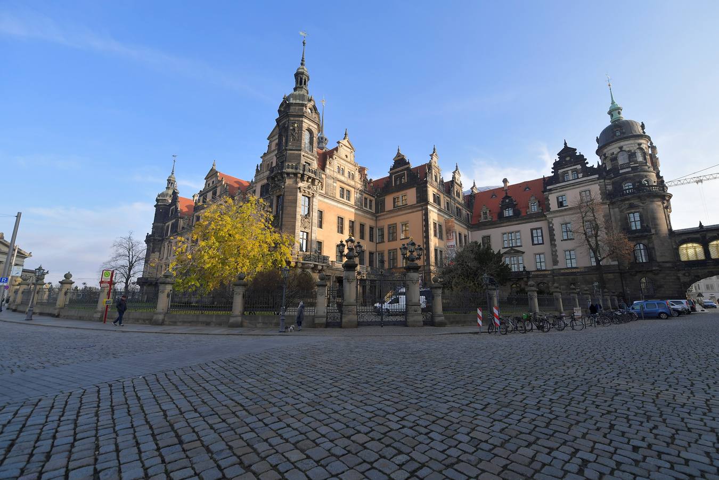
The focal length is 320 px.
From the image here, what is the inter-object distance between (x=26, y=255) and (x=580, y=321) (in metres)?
77.9

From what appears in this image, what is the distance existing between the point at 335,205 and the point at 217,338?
2833 centimetres

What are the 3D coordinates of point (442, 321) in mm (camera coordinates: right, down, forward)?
(4848, 4786, 18469)

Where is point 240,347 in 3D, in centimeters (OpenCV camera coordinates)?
(-392, 354, 1040)

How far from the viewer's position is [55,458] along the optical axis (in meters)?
3.08

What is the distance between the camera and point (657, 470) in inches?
110

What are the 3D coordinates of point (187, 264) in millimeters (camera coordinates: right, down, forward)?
(-13279, 1915, 24391)

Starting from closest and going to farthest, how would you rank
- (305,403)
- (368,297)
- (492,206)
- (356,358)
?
1. (305,403)
2. (356,358)
3. (368,297)
4. (492,206)

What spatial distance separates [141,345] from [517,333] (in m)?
16.3

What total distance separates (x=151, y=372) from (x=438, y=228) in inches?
1556

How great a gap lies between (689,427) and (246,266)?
2160 cm

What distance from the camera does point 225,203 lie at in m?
27.9

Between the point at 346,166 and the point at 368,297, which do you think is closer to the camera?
the point at 368,297

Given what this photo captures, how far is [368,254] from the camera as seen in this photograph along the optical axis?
4428cm

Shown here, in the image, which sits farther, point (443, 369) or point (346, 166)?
point (346, 166)

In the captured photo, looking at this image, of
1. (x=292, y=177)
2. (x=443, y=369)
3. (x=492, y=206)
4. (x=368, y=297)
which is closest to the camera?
(x=443, y=369)

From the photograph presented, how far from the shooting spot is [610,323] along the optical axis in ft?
70.3

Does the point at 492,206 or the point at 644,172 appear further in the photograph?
the point at 492,206

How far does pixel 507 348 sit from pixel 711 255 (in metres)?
44.8

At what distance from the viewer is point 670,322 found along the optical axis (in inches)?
886

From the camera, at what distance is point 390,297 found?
21438 mm

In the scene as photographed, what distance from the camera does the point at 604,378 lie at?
609 centimetres

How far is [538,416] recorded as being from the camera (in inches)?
162
